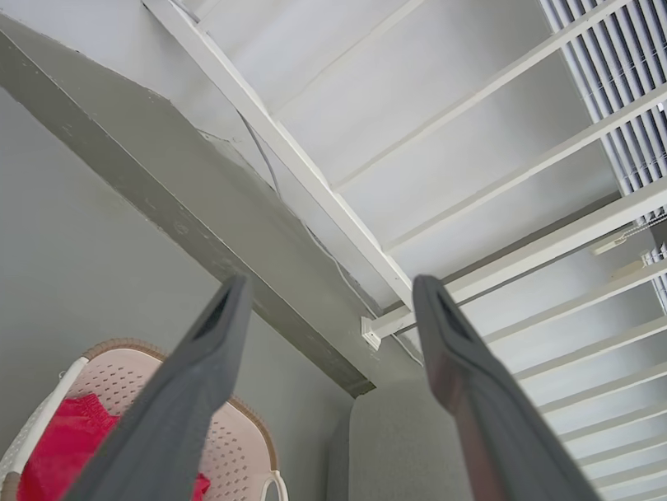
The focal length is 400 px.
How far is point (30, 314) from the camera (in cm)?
49.7
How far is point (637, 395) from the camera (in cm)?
115.7
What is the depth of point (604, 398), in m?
1.174
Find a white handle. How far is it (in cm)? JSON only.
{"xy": [71, 376], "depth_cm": 34.9}
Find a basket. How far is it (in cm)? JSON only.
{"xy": [114, 367], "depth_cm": 45.6}
